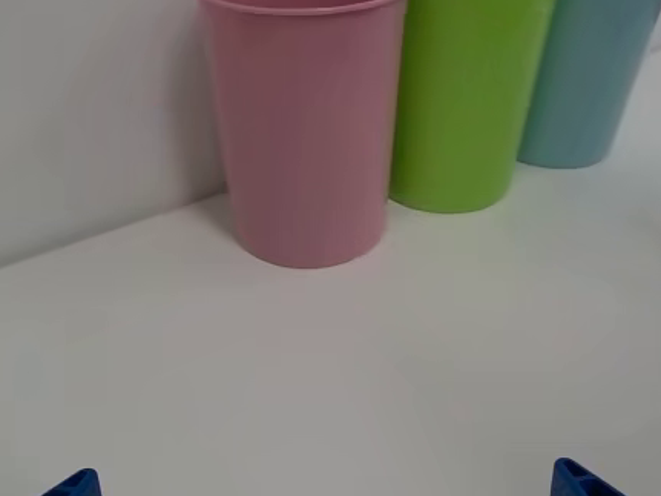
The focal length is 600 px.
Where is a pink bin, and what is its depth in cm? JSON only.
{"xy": [304, 79], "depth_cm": 43.1}
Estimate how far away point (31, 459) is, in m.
0.401
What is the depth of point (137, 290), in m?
0.532
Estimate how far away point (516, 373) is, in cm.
44.8
